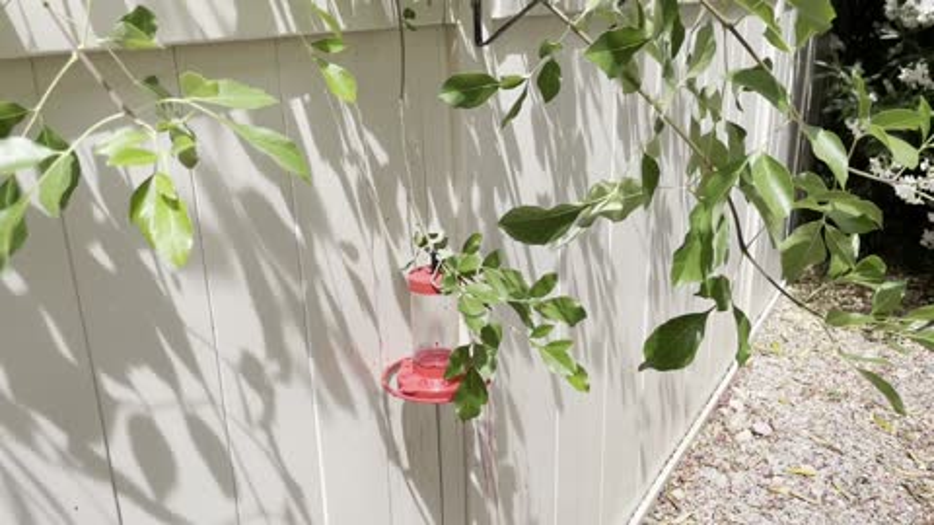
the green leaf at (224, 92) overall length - 7 cm
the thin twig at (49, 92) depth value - 95 cm
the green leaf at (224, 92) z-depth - 93 cm
